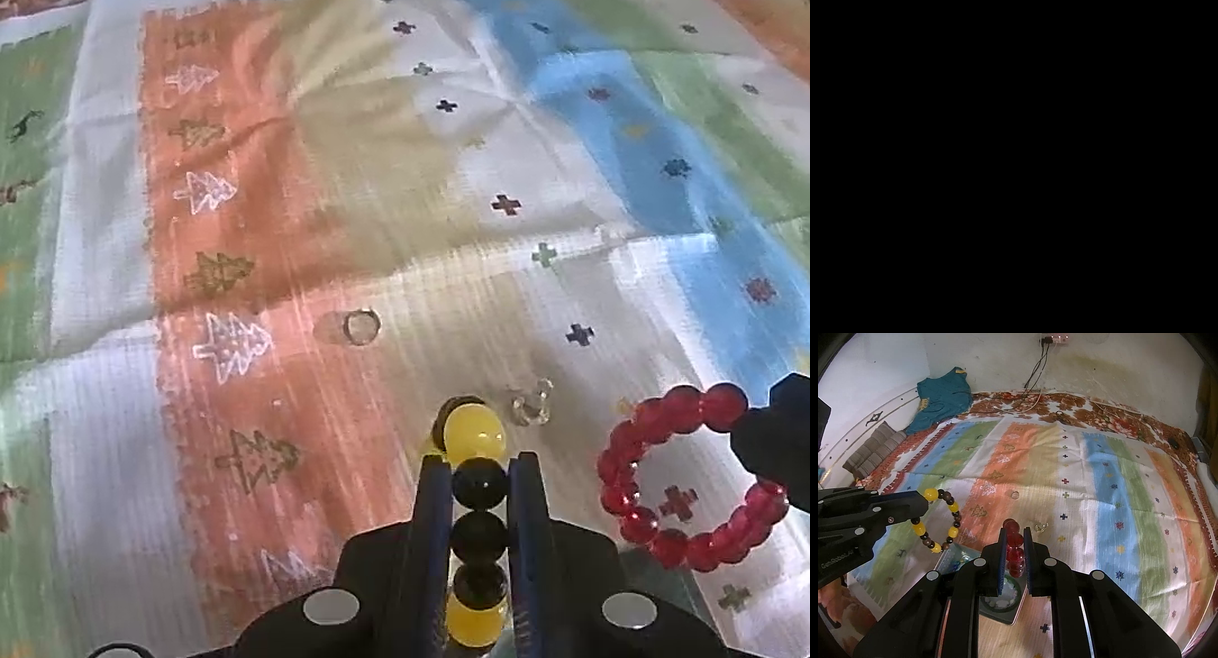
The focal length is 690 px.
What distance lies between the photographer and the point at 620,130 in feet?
1.680

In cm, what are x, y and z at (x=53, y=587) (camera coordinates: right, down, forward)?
(-16.4, 11.8, 27.3)

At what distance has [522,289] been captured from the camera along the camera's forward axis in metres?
0.403

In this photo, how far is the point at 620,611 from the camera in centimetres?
7.5

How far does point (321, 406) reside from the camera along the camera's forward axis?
0.353m

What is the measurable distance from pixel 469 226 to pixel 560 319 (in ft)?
0.290

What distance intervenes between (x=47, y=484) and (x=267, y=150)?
0.272 metres

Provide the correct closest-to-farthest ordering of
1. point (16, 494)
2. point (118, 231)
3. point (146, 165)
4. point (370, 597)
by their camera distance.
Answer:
1. point (370, 597)
2. point (16, 494)
3. point (118, 231)
4. point (146, 165)

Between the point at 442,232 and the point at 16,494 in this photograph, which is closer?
the point at 16,494

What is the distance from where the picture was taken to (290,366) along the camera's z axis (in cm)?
36.5

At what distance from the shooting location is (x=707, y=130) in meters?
0.534

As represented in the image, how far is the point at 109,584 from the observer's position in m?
0.277

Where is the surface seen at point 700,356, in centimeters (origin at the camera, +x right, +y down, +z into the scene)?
(17.5, 1.7, 38.5)

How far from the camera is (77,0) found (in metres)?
0.590

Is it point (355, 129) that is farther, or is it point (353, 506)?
point (355, 129)

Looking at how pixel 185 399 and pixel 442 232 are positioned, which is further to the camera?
pixel 442 232

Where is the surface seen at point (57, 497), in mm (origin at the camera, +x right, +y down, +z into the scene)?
(-172, 82, 301)

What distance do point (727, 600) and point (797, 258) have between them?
0.905 feet

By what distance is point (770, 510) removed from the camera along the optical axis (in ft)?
0.513

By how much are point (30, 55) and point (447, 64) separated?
1.249 ft

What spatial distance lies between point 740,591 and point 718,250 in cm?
24.2

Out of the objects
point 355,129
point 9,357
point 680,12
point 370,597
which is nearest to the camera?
point 370,597

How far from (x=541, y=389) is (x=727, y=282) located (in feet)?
0.532
